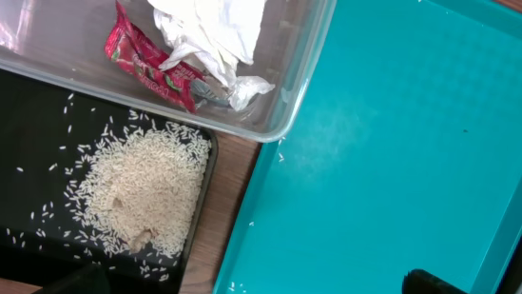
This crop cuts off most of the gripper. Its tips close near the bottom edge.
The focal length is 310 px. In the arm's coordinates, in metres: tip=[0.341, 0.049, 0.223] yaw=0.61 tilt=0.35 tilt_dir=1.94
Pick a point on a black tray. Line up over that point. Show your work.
Black tray: at (9, 143)
Going straight down, the gripper lands at: (238, 179)
Gap right in the picture ~ -0.225 m
Gap up in the picture ~ 0.036 m
Picture right, in the arm's axes = (cos(yaw), sin(yaw)) = (cos(0.61), sin(0.61)) = (0.820, 0.573)
Picture up, in the arm's axes = (-sin(yaw), cos(yaw)) = (-0.573, 0.820)
Move = gap right * picture right + gap up * picture up = -0.225 * (0.820, 0.573) + 0.036 * (-0.573, 0.820) = (-0.205, -0.099) m
Goal = tip + move = (0.341, 0.049) + (-0.205, -0.099) = (0.136, -0.050) m
Length of the move = sqrt((-0.205)**2 + (-0.099)**2) = 0.228 m
Already lined up (within 0.02 m)? 0.228 >= 0.02, so no
